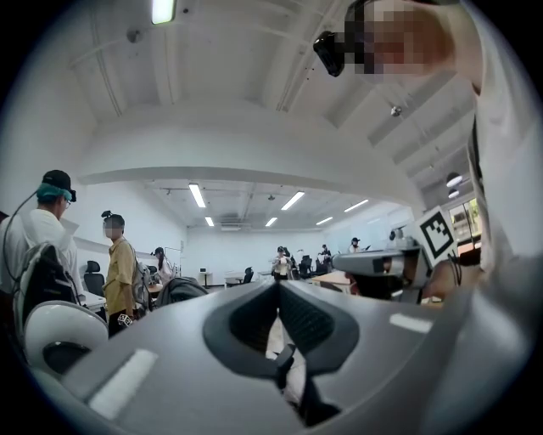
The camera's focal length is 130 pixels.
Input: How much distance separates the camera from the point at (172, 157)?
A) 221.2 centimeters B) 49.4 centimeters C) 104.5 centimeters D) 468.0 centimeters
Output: C
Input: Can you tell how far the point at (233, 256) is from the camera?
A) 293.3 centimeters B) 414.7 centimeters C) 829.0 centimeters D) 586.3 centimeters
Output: D
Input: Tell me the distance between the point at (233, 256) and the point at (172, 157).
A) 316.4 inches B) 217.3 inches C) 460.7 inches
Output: B
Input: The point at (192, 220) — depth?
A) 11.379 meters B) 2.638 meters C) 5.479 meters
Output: C
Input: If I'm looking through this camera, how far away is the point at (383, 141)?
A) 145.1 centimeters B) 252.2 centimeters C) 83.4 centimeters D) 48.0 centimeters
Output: B
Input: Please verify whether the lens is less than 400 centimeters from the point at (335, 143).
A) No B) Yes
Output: B
